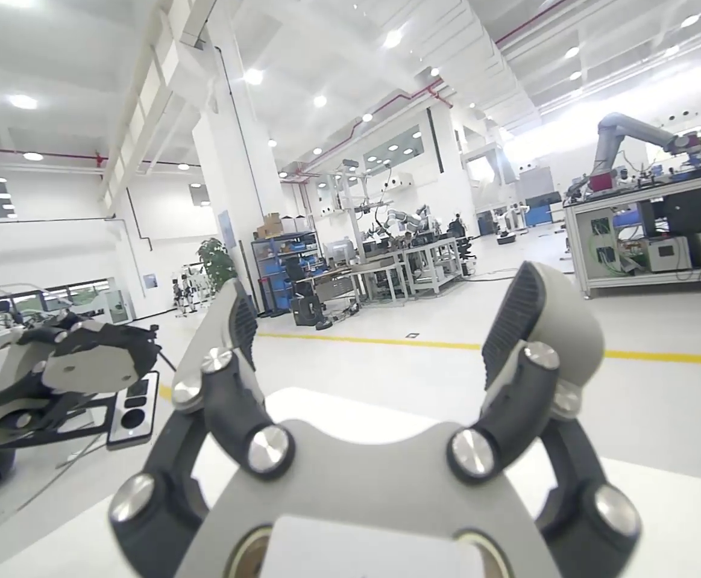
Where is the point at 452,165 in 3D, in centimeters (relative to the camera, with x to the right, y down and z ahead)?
(254.6, -307.9, 611.8)

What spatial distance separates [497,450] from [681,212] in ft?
11.800

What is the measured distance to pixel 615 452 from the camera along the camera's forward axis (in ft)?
3.483

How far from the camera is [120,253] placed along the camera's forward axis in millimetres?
6770

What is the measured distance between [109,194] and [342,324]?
6854 millimetres

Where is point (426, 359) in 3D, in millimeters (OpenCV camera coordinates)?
(642, 572, 2251)

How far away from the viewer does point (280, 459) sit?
0.193 feet

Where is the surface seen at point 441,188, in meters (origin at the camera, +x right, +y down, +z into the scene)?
(2.300, -2.554, 6.307)

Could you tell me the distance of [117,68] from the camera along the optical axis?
446.9 cm

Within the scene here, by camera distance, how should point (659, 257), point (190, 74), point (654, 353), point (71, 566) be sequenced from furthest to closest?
point (190, 74)
point (659, 257)
point (654, 353)
point (71, 566)

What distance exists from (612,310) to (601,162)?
4.961 ft

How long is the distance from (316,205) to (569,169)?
6025 mm

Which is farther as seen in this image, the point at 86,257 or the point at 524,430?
the point at 86,257

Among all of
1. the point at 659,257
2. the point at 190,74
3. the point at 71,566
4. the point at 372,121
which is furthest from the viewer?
the point at 372,121

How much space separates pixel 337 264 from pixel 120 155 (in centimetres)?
568.2

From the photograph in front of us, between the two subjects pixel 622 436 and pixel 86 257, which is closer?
pixel 622 436

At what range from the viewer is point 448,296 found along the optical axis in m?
3.849

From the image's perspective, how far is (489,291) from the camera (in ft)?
11.519

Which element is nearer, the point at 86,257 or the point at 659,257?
the point at 659,257

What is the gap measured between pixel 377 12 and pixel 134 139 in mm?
5344

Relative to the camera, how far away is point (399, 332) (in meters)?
3.029

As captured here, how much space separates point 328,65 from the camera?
456.4 centimetres

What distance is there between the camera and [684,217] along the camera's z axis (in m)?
2.056
